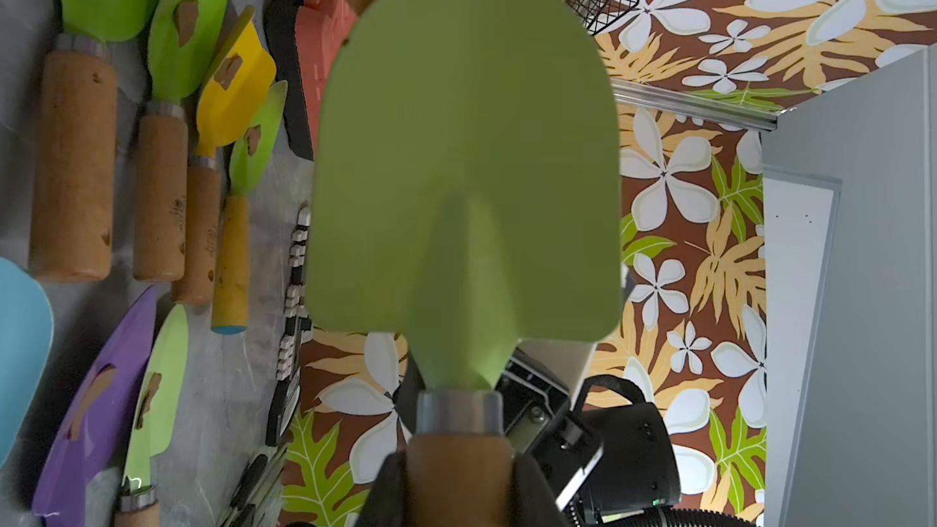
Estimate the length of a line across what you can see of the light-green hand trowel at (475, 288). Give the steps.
Actual span ≈ 6.9 cm
Endpoints: (308, 291), (620, 287)
Span in the image = sqrt((620 - 308)^2 + (291 - 287)^2) = 312 px
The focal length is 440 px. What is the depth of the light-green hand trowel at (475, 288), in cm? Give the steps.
Distance from the camera = focal length * actual span / span in the image = 440 * 6.9 / 312 = 9.7 cm
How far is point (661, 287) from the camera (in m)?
0.898
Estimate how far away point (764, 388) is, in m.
0.896
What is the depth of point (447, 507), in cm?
7.6
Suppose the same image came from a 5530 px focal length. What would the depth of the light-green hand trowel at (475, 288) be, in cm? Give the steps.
Distance from the camera = focal length * actual span / span in the image = 5530 * 6.9 / 312 = 122.3 cm
